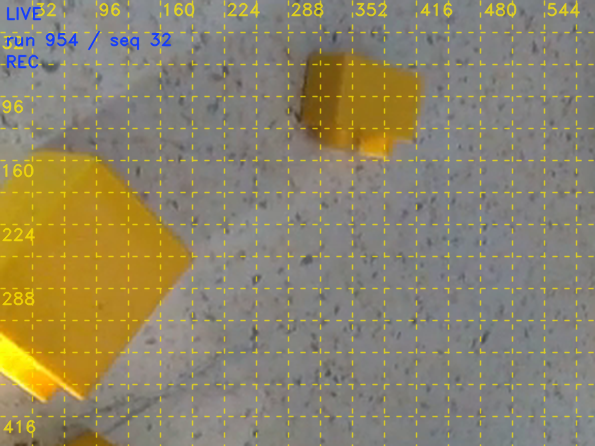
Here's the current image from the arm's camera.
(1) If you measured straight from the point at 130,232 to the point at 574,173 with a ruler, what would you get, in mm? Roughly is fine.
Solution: 213 millimeters
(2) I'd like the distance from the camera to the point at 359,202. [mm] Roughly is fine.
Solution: 240 millimeters
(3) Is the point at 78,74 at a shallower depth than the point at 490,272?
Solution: yes
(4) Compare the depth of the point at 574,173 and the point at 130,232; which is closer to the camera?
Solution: the point at 130,232
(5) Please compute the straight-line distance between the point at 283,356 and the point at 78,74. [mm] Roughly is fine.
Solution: 98 millimeters
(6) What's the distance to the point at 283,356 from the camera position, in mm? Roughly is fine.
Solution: 226 millimeters
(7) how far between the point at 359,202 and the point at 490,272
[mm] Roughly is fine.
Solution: 73 millimeters
